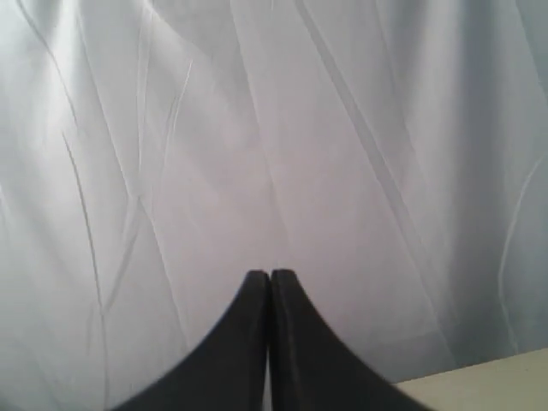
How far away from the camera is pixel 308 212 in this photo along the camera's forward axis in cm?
80.5

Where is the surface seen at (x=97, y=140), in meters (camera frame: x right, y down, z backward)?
(-0.345, -0.093, -0.835)

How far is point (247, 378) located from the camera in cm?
6.7

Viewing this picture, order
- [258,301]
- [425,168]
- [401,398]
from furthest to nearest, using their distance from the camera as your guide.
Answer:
[425,168], [258,301], [401,398]

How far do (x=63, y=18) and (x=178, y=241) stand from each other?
49.5 centimetres

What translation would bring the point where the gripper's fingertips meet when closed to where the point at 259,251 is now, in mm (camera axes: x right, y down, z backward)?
(-24, 89, -691)

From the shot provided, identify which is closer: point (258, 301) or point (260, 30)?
point (258, 301)

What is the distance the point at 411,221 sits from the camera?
2.608 ft

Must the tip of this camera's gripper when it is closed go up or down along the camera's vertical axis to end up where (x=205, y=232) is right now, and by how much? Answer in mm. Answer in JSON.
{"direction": "down", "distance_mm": 54}

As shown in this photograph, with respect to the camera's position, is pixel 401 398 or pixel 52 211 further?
pixel 52 211

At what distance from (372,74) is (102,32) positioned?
1.734 ft

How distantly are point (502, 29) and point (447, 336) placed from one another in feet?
1.870

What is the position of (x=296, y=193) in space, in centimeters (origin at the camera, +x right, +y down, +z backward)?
(4.6, 0.9, -80.7)

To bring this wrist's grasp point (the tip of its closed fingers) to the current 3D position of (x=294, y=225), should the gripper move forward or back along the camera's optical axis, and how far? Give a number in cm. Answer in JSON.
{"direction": "forward", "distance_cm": 68.7}

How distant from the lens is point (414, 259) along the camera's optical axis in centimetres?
79.3

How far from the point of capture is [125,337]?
0.833 metres

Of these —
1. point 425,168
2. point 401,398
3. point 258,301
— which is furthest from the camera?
point 425,168

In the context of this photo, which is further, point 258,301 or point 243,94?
point 243,94

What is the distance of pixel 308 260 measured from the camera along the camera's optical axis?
805mm

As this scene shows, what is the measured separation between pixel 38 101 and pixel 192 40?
0.329m

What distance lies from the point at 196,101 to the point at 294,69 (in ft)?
0.653

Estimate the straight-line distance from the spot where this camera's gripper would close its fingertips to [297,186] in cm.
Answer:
68.9

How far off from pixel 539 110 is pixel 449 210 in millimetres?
241

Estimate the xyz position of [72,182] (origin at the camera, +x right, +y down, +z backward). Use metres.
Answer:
(-0.395, -0.011, -0.839)

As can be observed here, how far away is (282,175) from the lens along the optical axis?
808 mm

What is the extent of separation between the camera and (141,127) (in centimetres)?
82.7

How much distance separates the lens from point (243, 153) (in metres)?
0.813
